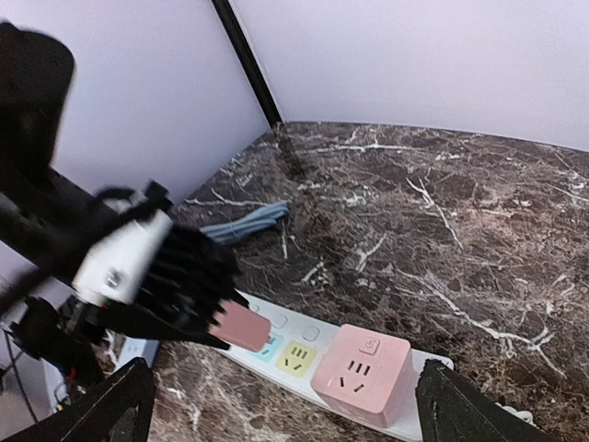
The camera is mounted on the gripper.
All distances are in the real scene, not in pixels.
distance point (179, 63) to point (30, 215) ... 67.6 cm
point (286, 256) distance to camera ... 45.2 cm
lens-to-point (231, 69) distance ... 78.2 cm
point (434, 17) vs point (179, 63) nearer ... Point (434, 17)
